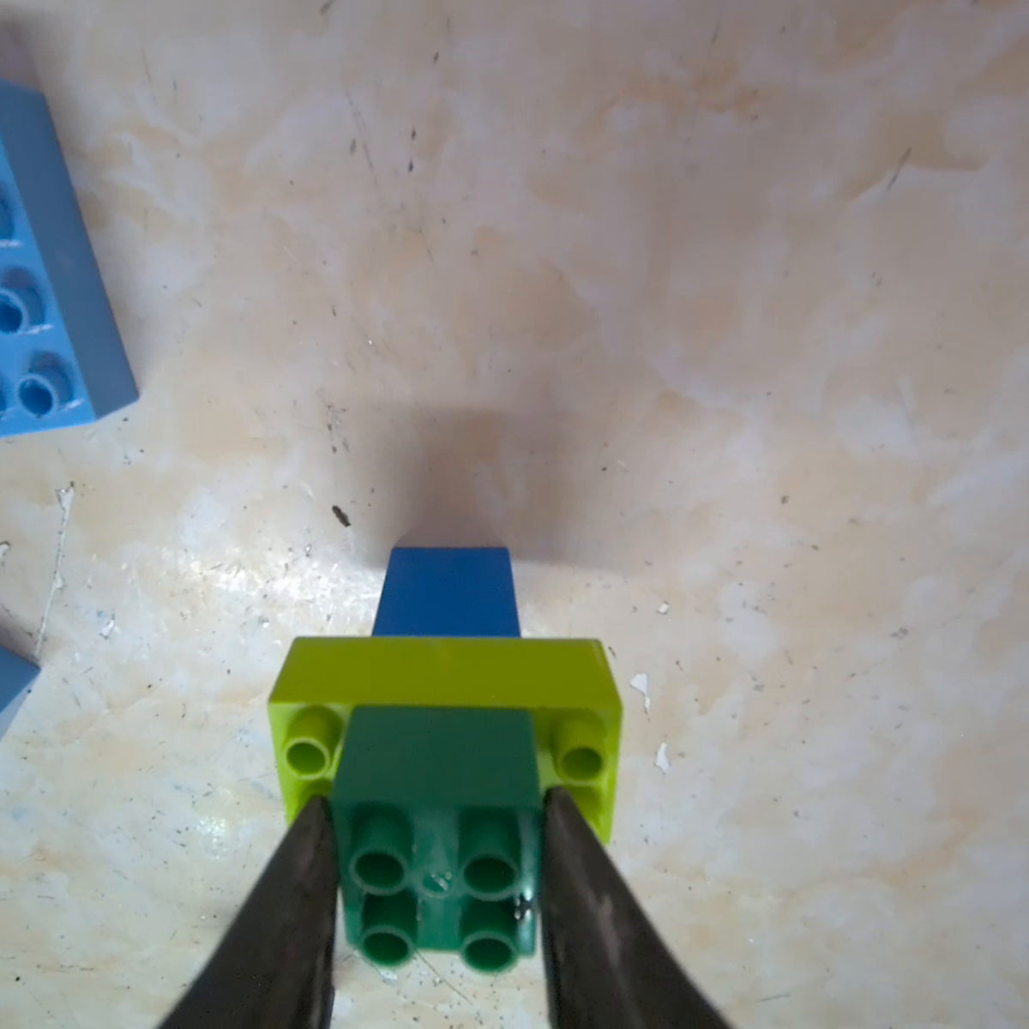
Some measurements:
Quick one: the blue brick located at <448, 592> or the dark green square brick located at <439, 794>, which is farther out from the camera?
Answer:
blue brick
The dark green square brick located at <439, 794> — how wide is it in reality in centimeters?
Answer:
3.0
